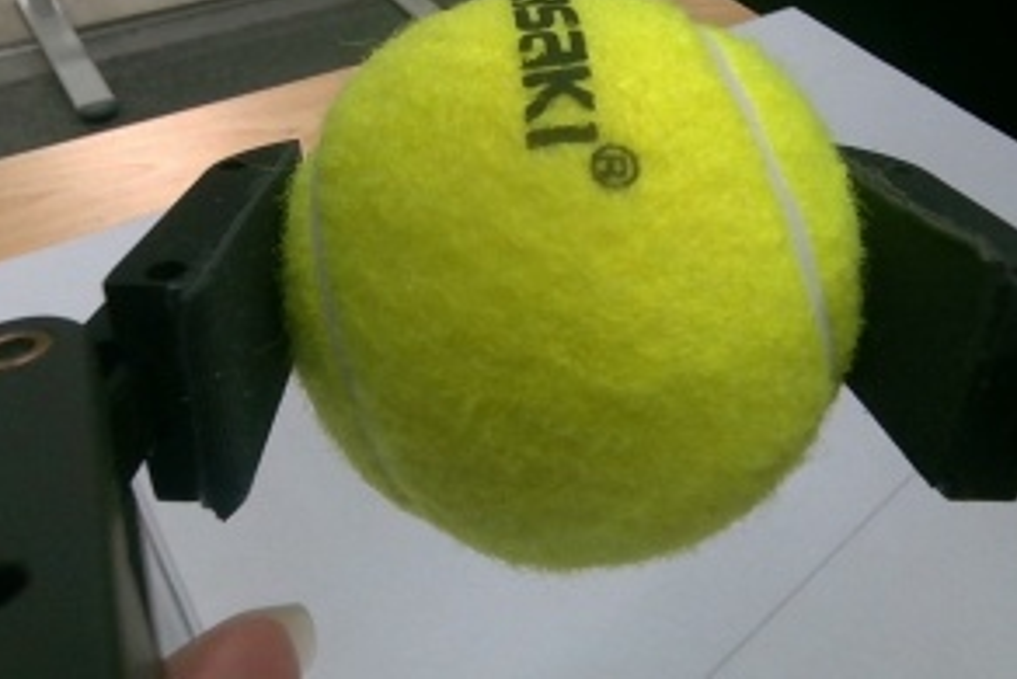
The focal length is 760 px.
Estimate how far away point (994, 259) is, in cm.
7.7
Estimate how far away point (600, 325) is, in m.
0.073
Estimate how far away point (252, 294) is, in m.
0.088
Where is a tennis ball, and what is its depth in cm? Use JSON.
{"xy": [572, 252], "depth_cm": 7.4}
